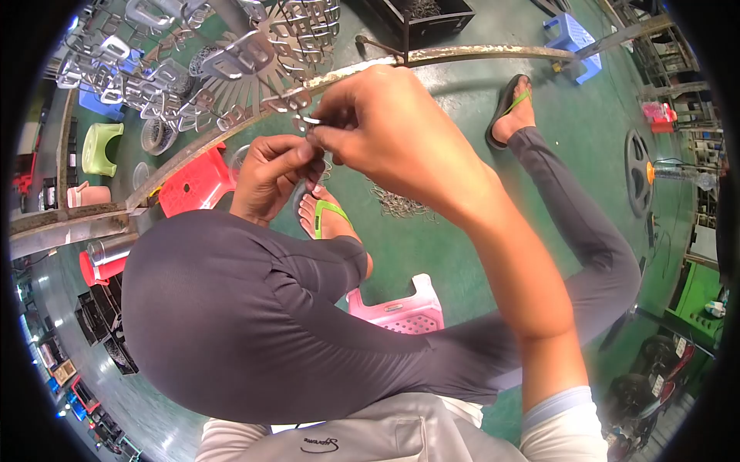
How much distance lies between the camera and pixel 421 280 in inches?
23.76

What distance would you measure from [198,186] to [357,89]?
21.10 inches

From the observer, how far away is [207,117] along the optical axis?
0.778 ft

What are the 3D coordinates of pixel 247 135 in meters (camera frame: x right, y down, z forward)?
(-0.342, -0.254, 0.543)

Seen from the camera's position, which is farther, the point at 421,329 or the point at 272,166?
the point at 421,329

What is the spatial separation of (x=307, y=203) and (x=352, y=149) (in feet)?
1.366

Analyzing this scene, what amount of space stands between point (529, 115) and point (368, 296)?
2.183 ft

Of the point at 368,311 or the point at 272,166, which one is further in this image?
the point at 368,311

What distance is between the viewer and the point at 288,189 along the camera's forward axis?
0.282 m

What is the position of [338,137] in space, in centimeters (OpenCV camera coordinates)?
(-2.5, -6.5, 16.1)

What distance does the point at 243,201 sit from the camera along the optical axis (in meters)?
0.237

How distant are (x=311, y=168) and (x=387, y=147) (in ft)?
0.453

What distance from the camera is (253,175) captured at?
221 mm

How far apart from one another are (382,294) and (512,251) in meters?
0.504

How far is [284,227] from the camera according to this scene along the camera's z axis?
0.568 metres

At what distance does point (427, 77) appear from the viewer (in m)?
0.542

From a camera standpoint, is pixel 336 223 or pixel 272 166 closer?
pixel 272 166

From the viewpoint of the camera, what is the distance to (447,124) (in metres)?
0.137

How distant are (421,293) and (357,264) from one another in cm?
18.5

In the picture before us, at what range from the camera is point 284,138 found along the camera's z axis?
231 millimetres

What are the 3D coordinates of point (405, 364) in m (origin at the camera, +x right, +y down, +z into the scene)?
(0.050, 0.211, 0.322)
